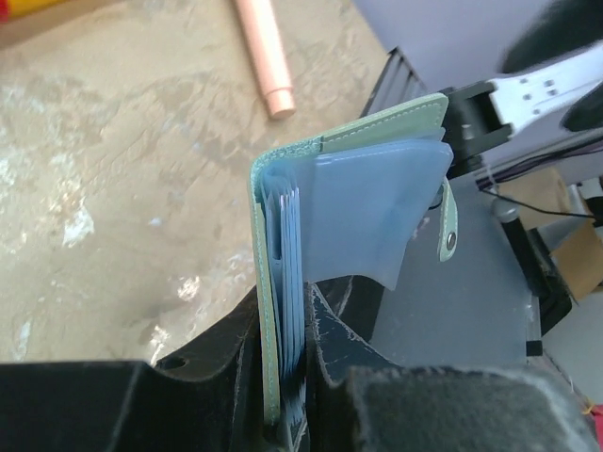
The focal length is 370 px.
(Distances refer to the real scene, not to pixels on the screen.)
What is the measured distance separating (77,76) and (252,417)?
259mm

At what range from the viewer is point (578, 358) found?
2244 millimetres

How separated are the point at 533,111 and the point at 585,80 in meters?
0.071

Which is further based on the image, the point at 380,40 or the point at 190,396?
the point at 380,40

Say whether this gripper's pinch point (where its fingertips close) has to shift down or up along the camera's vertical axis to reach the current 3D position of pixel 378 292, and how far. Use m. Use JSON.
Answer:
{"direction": "down", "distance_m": 0.044}

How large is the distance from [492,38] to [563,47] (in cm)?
49.1

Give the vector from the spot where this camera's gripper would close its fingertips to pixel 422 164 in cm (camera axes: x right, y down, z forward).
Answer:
(6.0, -5.4, 1.8)

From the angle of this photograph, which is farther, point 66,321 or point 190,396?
point 66,321

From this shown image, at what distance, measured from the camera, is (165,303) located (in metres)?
0.242

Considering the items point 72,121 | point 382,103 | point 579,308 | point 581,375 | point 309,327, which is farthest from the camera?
point 579,308

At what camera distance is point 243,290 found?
288mm

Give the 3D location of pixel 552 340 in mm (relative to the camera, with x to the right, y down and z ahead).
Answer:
(1617, 735, 2396)

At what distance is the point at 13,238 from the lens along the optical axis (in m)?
0.195

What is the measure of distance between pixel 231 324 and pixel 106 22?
0.919ft

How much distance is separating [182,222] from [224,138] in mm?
92

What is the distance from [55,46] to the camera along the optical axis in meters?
0.238

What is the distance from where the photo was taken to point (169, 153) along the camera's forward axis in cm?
27.5

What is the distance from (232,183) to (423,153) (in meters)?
0.187

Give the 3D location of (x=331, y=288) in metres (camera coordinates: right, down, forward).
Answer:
(0.023, 0.057, 0.351)

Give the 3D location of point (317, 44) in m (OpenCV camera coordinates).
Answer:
(0.012, -0.238, 0.471)

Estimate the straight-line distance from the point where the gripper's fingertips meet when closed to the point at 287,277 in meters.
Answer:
0.045

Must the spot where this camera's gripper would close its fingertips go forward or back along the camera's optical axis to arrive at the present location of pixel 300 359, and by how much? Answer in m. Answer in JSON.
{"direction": "back", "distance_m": 0.049}

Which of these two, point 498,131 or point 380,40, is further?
point 380,40

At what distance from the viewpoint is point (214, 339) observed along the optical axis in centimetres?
8.7

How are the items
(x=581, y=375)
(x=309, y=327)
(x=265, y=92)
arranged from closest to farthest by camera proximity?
(x=309, y=327) → (x=265, y=92) → (x=581, y=375)

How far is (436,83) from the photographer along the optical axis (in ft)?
2.181

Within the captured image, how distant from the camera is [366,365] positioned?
70 millimetres
